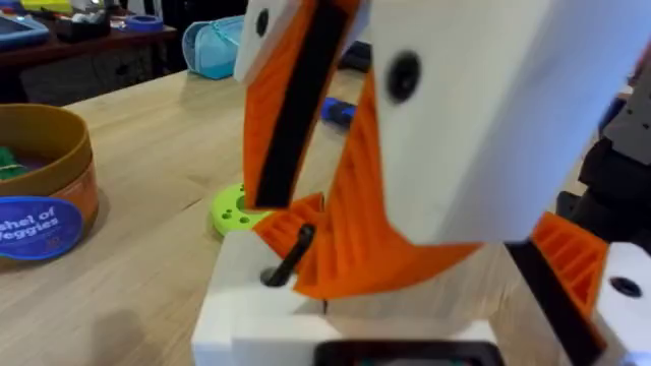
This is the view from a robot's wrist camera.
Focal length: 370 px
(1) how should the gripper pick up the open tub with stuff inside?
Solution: grip it gently and keep it upright
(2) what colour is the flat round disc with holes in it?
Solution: lime green
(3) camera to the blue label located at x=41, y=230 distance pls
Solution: 0.303 metres
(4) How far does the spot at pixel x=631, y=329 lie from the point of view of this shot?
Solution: 0.087 metres
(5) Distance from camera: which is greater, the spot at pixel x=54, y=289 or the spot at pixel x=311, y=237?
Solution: the spot at pixel x=54, y=289
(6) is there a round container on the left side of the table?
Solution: yes, there's a round container on the left.
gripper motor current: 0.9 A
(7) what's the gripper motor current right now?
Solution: 0.9 A
